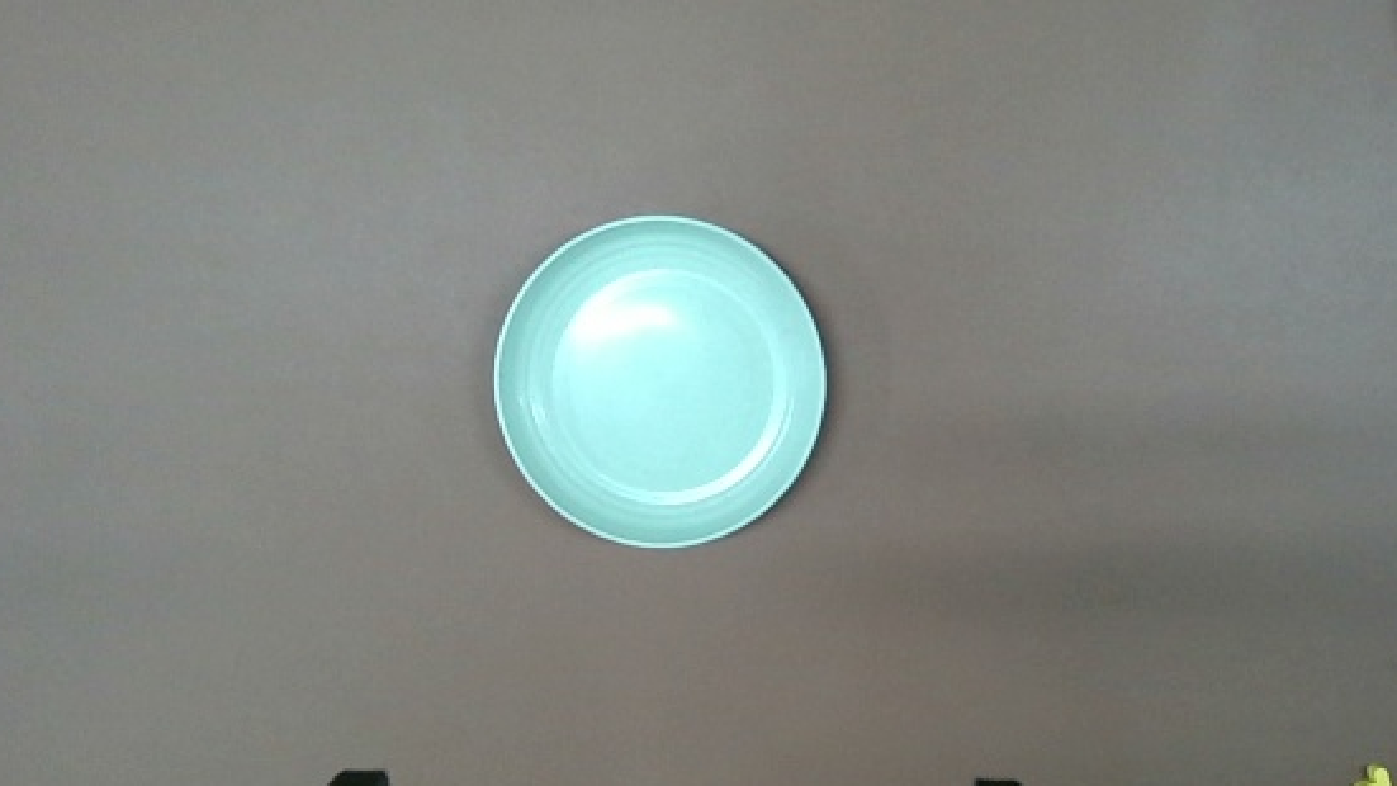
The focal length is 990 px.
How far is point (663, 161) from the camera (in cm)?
59.6
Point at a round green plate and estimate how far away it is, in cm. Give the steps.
Position in the image: (657, 381)
Edges: (493, 382), (827, 382)
Size in the image = 827 − 493 = 334 px
True size ≈ 20.1 cm
Distance = focal length × true size / size in the image = 990 × 20.1 / 334 = 59.6 cm
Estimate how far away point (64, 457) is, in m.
0.63
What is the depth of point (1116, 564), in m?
0.62
